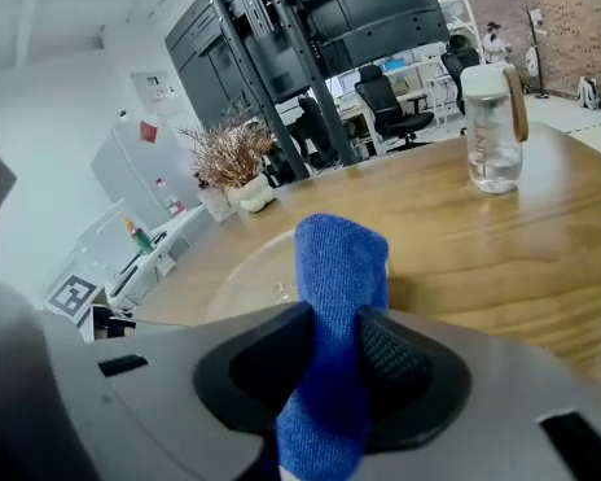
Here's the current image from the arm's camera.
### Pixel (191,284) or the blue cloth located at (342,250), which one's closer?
The blue cloth located at (342,250)

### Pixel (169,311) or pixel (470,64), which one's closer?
Pixel (169,311)

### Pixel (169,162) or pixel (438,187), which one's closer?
Pixel (438,187)

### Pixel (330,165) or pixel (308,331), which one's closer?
Pixel (308,331)

